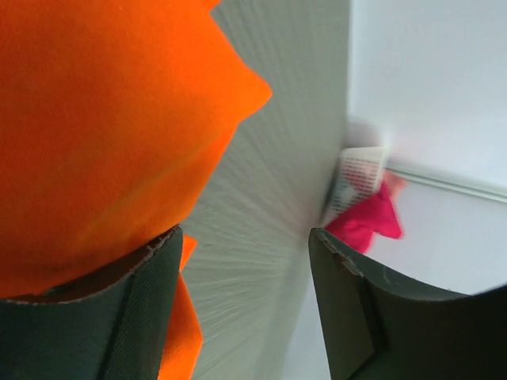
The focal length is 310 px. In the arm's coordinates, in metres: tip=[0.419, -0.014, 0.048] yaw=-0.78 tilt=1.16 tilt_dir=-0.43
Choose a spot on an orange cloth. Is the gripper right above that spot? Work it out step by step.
Orange cloth: at (127, 95)
Where the gripper would land: (188, 212)
Offset right in the image ~ -0.029 m
Offset up in the image ~ 0.067 m
Image right, in the arm's axes = (cos(yaw), sin(yaw)) = (cos(-0.78), sin(-0.78)) = (0.711, -0.703)
Image up, in the arm's axes = (-sin(yaw), cos(yaw)) = (0.703, 0.711)
Move = offset right * image right + offset up * image up = -0.029 * (0.711, -0.703) + 0.067 * (0.703, 0.711) = (0.026, 0.068) m
Target = tip + move = (0.419, -0.014) + (0.026, 0.068) = (0.445, 0.054) m
Length of the move = sqrt(0.026**2 + 0.068**2) = 0.073 m
Lined up (within 0.02 m)? 0.073 >= 0.02, so no
